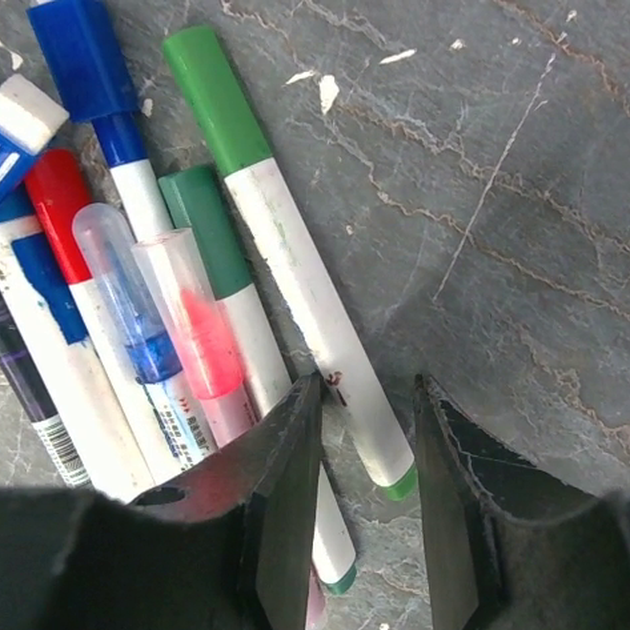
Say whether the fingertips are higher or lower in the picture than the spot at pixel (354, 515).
In the picture, the fingertips appear higher than the spot at pixel (354, 515).
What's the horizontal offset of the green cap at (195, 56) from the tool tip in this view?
Lining my fingers up with the green cap at (195, 56) takes a sideways move of 0.04 meters to the left.
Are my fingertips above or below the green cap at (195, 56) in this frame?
In the frame, the fingertips are below the green cap at (195, 56).
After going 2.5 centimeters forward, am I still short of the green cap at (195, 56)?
Yes.
